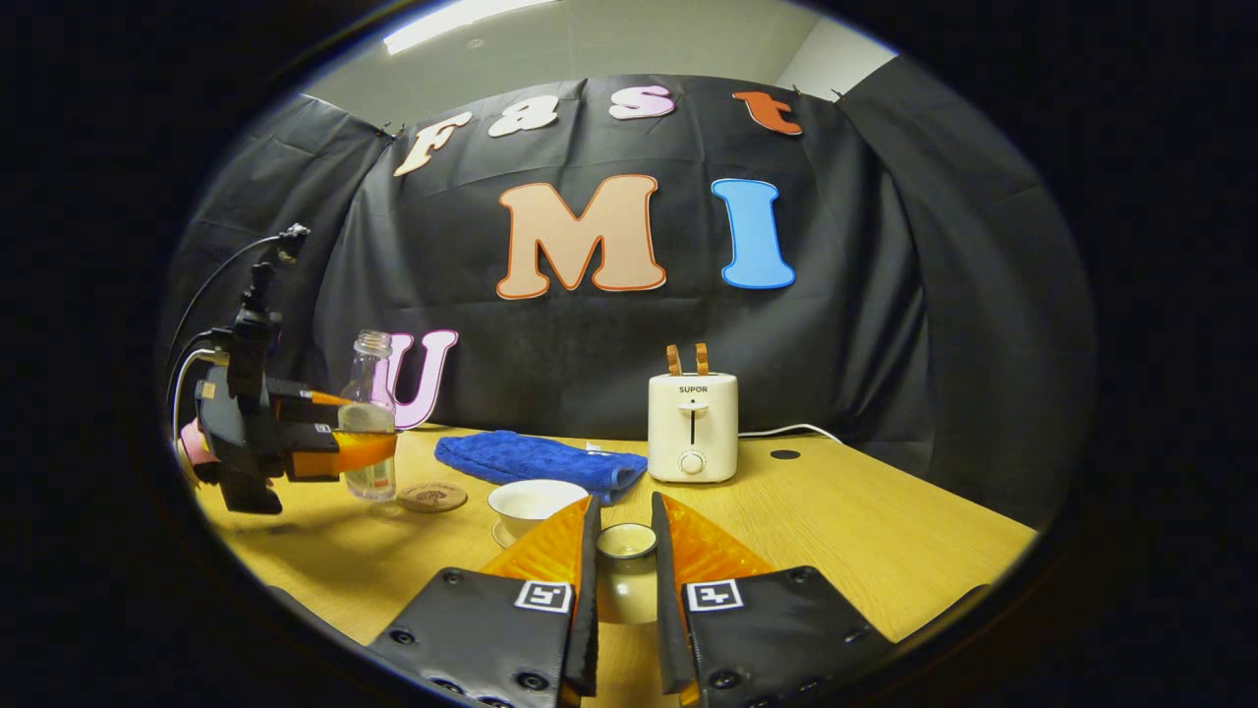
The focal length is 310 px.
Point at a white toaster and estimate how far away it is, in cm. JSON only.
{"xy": [692, 404], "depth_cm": 40.5}
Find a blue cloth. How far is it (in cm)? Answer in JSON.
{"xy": [499, 455], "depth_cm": 43.7}
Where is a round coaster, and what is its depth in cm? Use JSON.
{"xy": [429, 498], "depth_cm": 30.8}
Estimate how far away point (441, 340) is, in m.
0.715
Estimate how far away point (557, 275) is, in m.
0.670
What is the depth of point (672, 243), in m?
0.644
